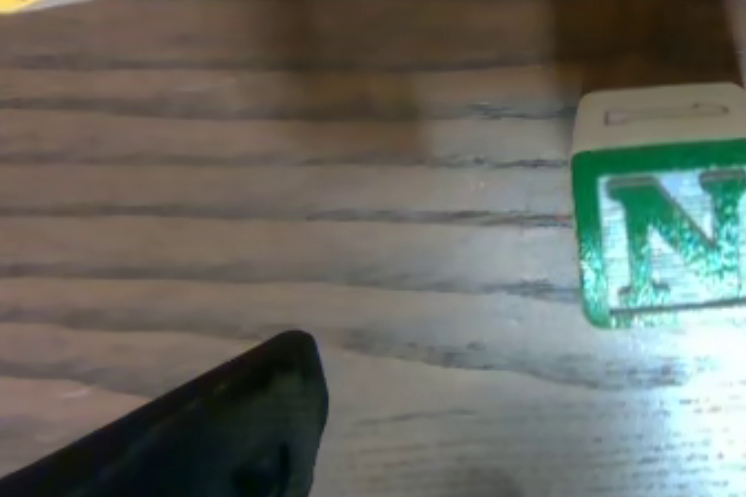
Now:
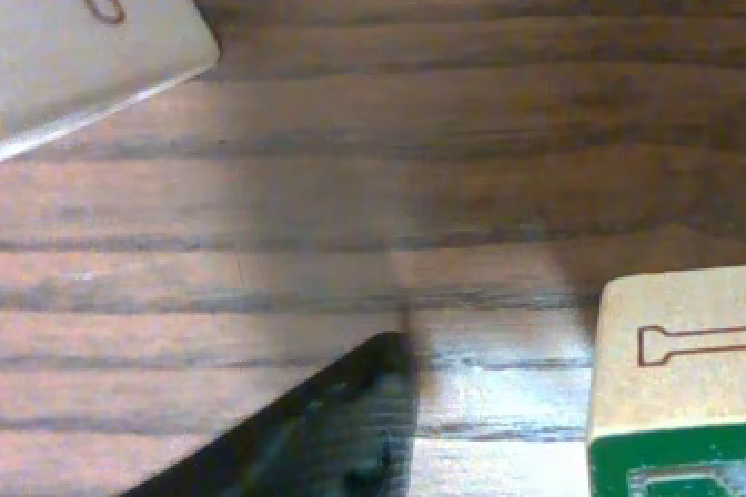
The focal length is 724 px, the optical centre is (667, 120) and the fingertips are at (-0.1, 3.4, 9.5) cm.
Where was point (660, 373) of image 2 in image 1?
[619, 127]
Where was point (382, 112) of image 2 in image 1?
out of view
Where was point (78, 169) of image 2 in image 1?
[189, 5]
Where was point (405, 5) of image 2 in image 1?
out of view
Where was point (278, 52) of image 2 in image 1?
out of view
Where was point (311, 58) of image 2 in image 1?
out of view
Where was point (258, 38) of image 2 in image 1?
out of view
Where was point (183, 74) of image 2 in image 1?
out of view
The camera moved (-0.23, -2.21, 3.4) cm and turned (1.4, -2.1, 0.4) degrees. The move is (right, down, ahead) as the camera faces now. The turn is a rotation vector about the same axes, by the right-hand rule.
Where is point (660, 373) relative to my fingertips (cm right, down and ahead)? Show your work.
In image 1: (619, 127)
Lens distortion: small
With the camera's turn undone = (619, 127) rotated by (-1.4, 2.1, -0.4) degrees = (646, 145)
Parallax in y = 145 - 373 = -228 px
Pixels from centre = 145 - 120 = 25 px
Depth = (focal length * move down - pixels from centre * move ahead) / parallax = (724 * (-2.21) - 25 * 3.4) / (-228) = (-1600.04 - 85) / (-228) = -1685.04 / (-228) = 7.4 cm
Right of the camera = (x - centre x) * depth / focal length = (660 - 667) * 7.4 / 724 = -0.1 cm
Down from the camera = (y - centre y) * depth / focal length = (373 - 120) * 7.4 / 724 = 2.6 cm
From the fingertips = (right, down, depth) - fingertips = (-0.1, 2.6, 7.4) - (-0.1, 3.4, 9.5) = (0.0, -0.8, -2.1) cm
If I closed now, would that point be between the fingertips? maybe
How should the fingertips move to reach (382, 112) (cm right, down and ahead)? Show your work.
In image 1: out of view, so can't triangulate
Depth ~ 8.9 cm
Right of the camera = (x - centre x) * depth / focal length = (382 - 667) * 8.9 / 724 = -3.5 cm
Down from the camera = (y - centre y) * depth / focal length = (112 - 120) * 8.9 / 724 = -0.1 cm
From the fingertips = (right, down, depth) - fingertips = (-3.5, -0.1, 8.9) - (-0.1, 3.4, 9.5) = (-3.4, -3.5, -0.6) cm
If I closed now, would that point be between the fingertips? no
